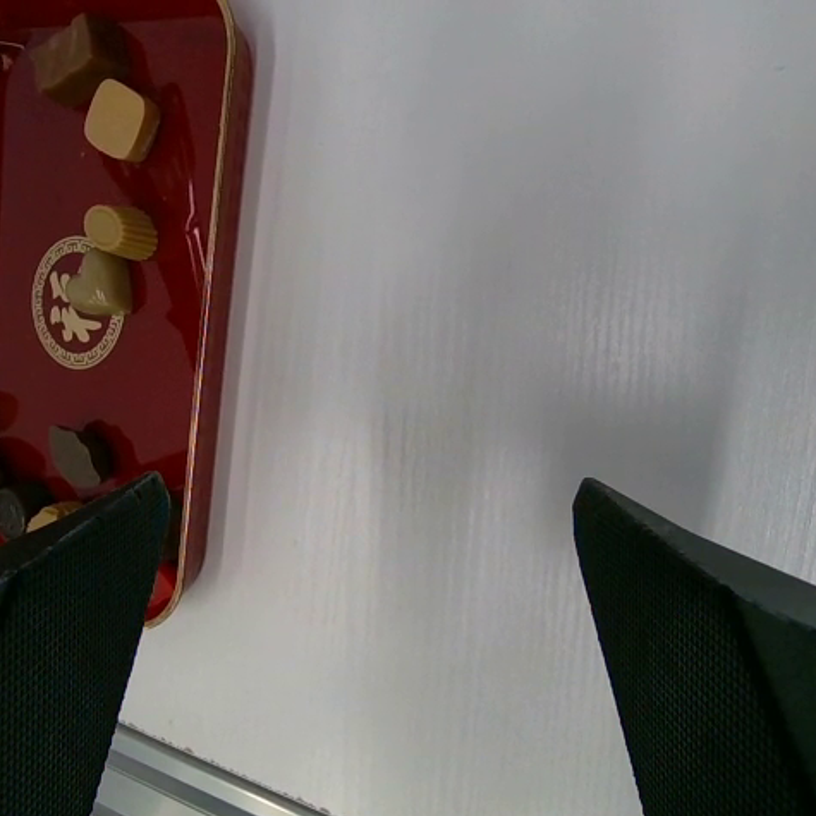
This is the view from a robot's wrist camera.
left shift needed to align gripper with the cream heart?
Yes.
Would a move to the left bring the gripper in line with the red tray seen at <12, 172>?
Yes.
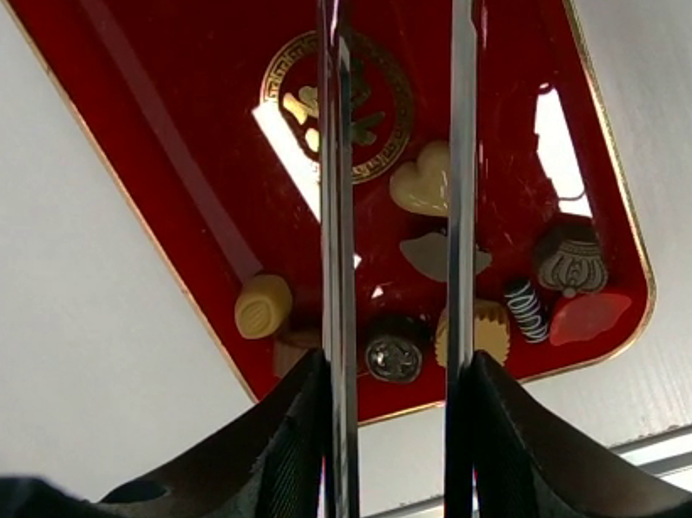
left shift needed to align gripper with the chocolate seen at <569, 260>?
No.
